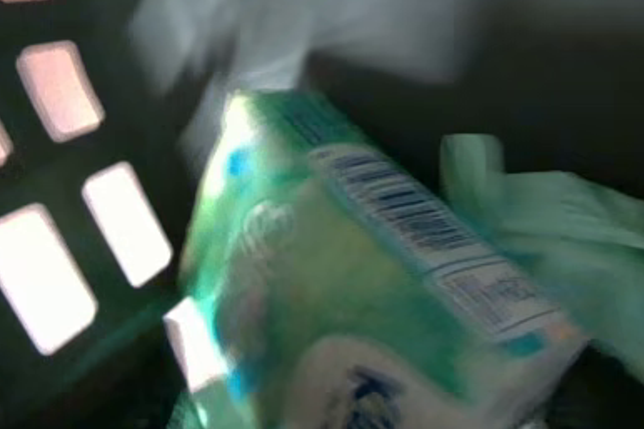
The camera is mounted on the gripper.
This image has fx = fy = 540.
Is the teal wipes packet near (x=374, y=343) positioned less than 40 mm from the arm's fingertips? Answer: Yes
